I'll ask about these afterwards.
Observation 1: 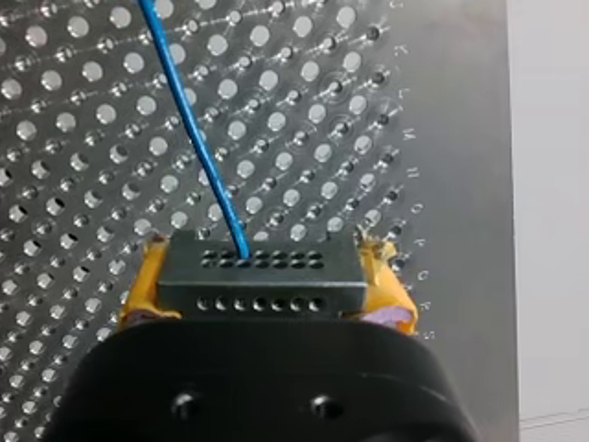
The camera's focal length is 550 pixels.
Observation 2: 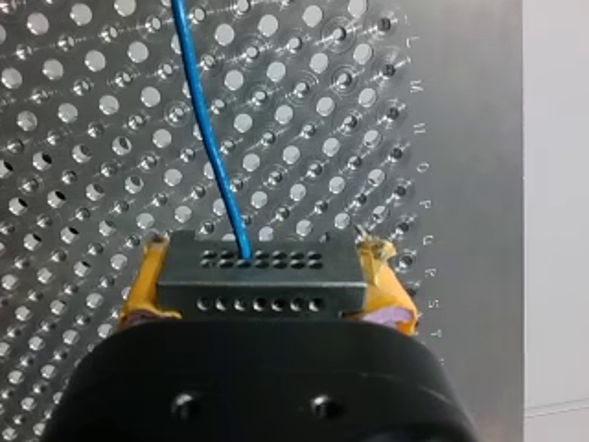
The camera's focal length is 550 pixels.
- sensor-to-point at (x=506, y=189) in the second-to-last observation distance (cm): 32.1
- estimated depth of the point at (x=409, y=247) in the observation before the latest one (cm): 32.9
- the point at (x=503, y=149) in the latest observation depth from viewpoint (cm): 30.6
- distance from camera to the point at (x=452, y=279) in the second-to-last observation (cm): 33.8
